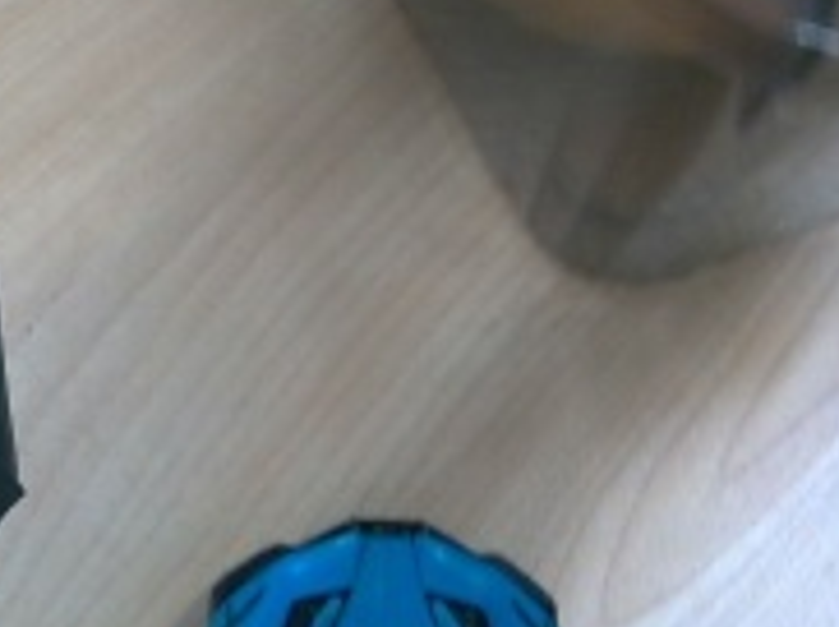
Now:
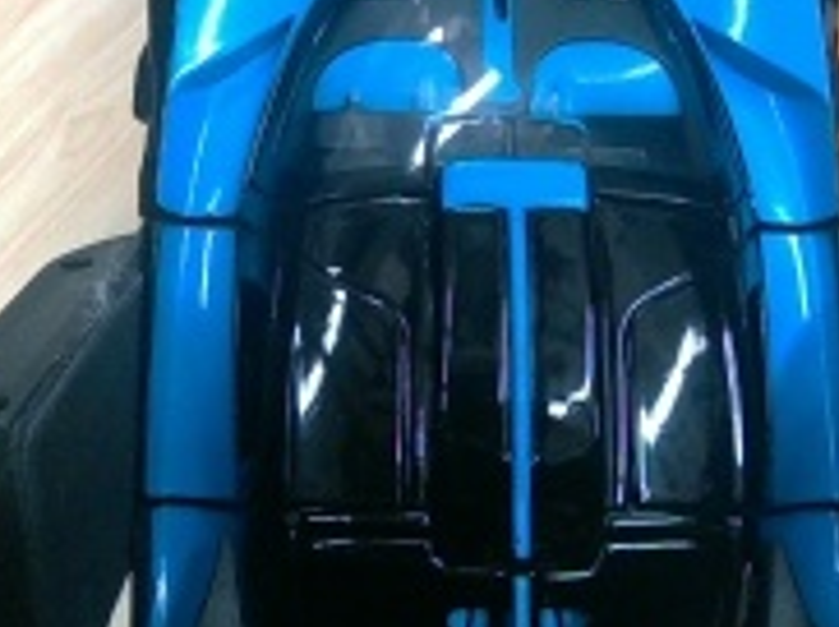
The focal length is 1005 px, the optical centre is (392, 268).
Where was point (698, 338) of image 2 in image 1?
out of view
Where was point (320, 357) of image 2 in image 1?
out of view
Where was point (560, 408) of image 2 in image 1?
out of view
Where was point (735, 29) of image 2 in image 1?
moved
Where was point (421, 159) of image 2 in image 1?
out of view
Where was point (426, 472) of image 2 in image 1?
out of view
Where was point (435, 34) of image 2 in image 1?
moved
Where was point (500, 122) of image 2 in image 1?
out of view
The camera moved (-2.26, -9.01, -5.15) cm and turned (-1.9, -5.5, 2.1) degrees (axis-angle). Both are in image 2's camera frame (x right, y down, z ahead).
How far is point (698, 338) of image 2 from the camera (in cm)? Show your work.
Match in image 1: out of view, so can't triangulate
Depth by eye ≈ 7.6 cm
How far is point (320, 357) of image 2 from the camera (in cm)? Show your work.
Match in image 1: out of view, so can't triangulate
Depth by eye ≈ 7.6 cm
